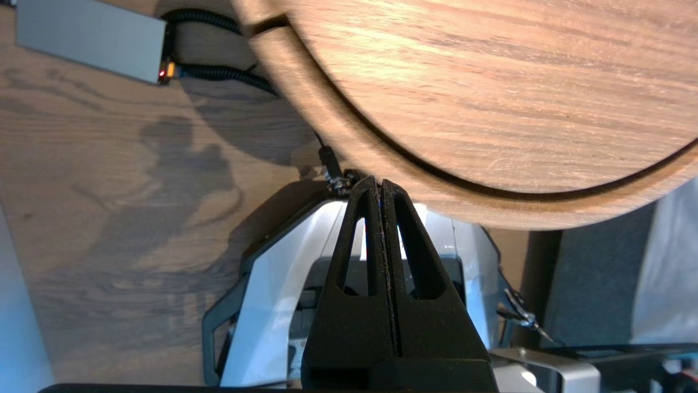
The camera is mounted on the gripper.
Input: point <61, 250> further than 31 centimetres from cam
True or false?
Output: true
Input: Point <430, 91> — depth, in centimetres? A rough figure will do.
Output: 18
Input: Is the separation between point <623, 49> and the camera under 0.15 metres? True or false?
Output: false
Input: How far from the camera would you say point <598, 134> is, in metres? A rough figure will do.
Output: 0.22
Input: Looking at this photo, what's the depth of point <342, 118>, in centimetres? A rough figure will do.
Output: 17
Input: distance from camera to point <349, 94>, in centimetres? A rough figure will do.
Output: 17
